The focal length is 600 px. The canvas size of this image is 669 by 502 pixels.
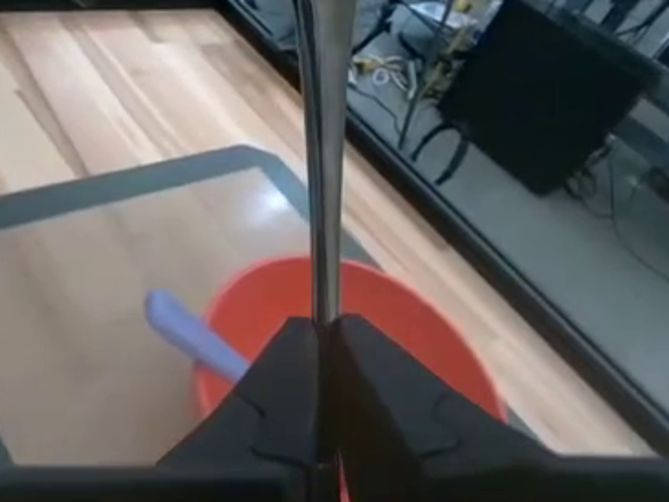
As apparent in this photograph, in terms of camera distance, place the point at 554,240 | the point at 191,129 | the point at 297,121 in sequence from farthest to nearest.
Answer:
1. the point at 554,240
2. the point at 297,121
3. the point at 191,129

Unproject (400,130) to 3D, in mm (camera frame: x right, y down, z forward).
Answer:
(265, -497, 2499)

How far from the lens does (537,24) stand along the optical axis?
2425 millimetres

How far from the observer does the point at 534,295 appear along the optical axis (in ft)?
1.544

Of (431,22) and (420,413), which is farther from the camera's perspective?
(431,22)

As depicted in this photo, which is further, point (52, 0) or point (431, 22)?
point (431, 22)

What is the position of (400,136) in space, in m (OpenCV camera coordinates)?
(0.260, -0.466, 2.453)

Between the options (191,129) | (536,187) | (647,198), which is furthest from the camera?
(647,198)

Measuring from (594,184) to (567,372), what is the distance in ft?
9.023

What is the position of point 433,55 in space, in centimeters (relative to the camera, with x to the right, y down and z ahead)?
(47.4, -95.3, 295.2)

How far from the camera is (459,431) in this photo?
6.7 centimetres

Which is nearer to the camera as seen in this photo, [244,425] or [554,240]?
[244,425]

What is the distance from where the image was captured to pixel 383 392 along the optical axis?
0.076m

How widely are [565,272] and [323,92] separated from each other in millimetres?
2392

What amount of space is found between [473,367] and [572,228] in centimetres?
246.1

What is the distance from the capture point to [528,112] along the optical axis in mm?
2569

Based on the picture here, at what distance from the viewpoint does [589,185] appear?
2.924 metres

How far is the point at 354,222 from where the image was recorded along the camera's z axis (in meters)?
0.468

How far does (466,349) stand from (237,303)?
0.118 meters

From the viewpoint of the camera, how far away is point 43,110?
0.402m

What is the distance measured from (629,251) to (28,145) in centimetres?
268.8

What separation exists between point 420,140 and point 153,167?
7.090ft

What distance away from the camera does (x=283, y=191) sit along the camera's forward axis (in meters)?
0.454
